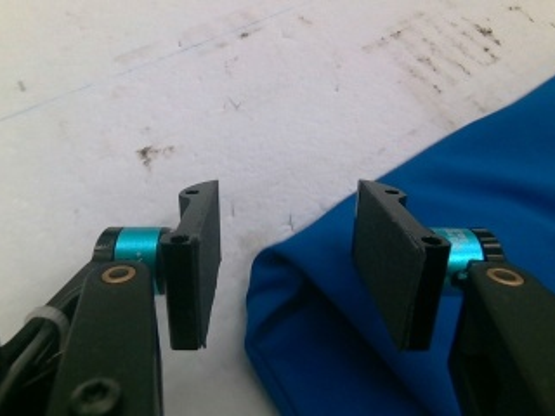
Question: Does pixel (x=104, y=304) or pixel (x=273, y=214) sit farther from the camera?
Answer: pixel (x=273, y=214)

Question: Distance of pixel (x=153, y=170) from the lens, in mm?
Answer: 134

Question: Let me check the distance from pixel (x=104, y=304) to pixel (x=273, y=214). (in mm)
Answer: 81

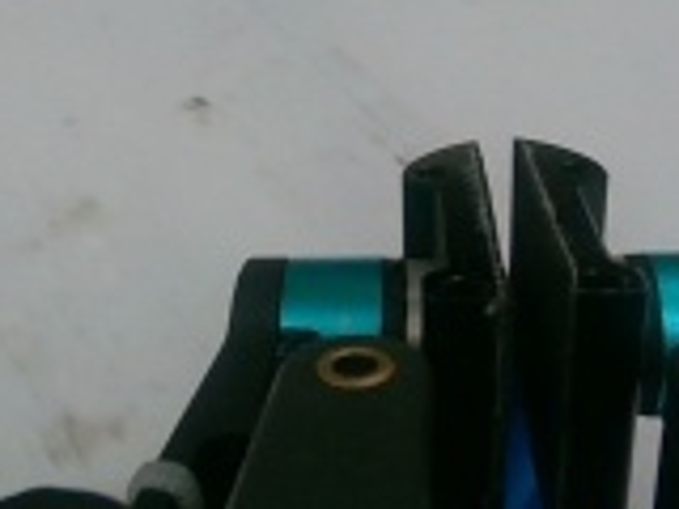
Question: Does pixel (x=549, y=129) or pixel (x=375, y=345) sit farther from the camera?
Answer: pixel (x=549, y=129)

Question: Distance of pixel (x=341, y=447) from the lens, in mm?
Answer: 65

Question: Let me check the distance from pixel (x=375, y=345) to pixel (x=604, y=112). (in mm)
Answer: 219

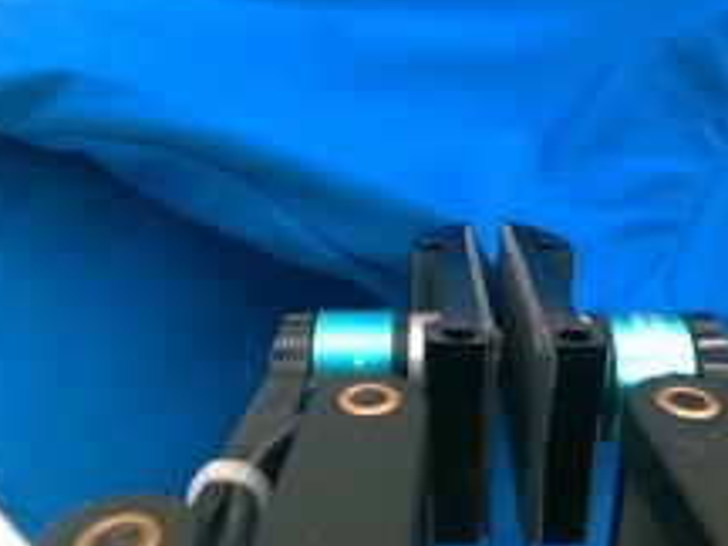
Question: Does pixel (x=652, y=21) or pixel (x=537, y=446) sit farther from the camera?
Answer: pixel (x=652, y=21)

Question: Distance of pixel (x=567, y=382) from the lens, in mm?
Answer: 81

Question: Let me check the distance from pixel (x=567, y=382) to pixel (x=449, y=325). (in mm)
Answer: 15

